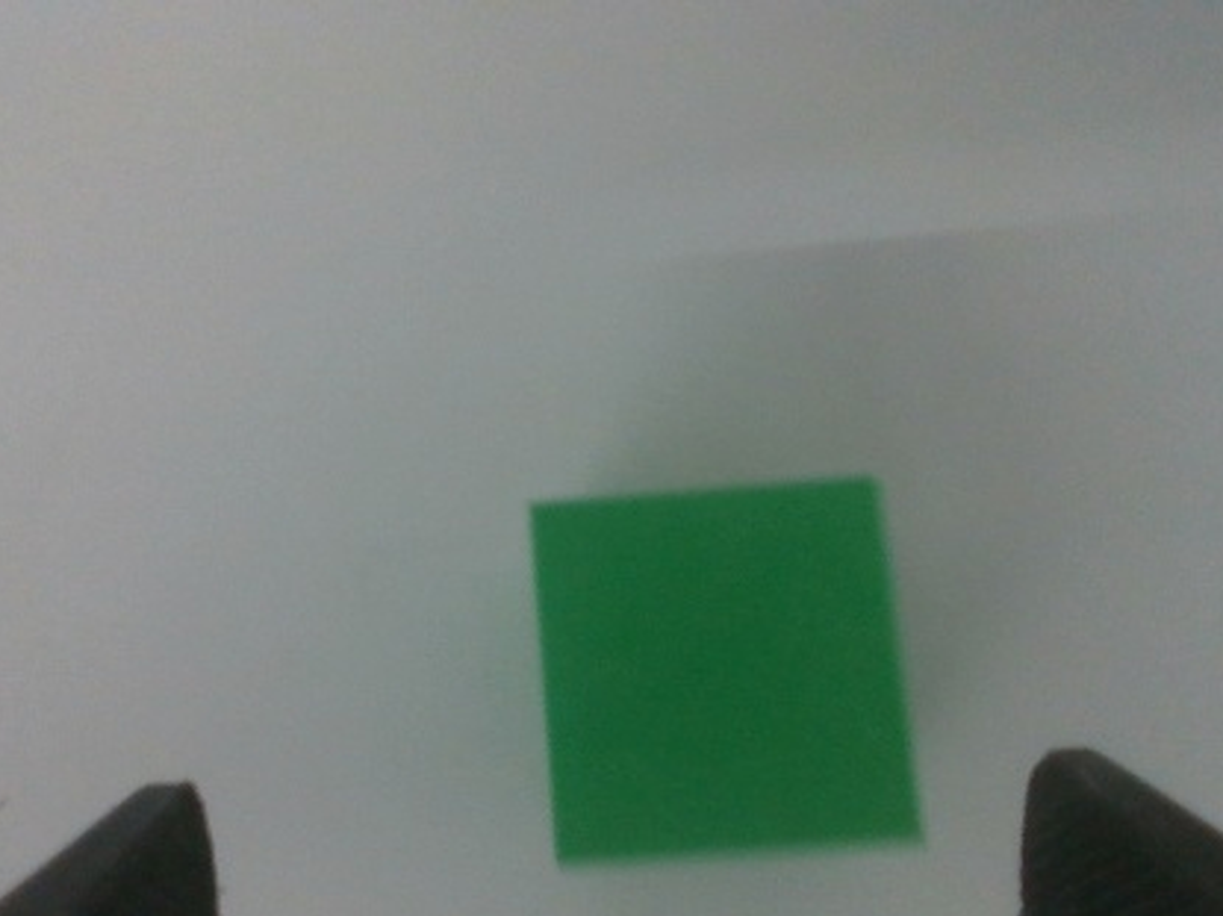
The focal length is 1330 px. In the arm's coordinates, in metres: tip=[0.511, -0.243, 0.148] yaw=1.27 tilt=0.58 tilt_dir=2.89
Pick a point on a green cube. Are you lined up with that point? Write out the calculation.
Green cube: at (723, 681)
Where the gripper would land: (649, 835)
Offset right in the picture ~ 0.011 m
Offset up in the picture ~ 0.020 m
Picture right, in the arm's axes = (cos(yaw), sin(yaw)) = (cos(1.27), sin(1.27)) = (0.296, 0.955)
Picture up, in the arm's axes = (-sin(yaw), cos(yaw)) = (-0.955, 0.296)
Move = offset right * picture right + offset up * picture up = 0.011 * (0.296, 0.955) + 0.020 * (-0.955, 0.296) = (-0.016, 0.016) m
Goal = tip + move = (0.511, -0.243) + (-0.016, 0.016) = (0.495, -0.227) m
Distance to move = sqrt((-0.016)**2 + 0.016**2) = 0.023 m
Lined up (within 0.02 m)? 0.023 >= 0.02, so no
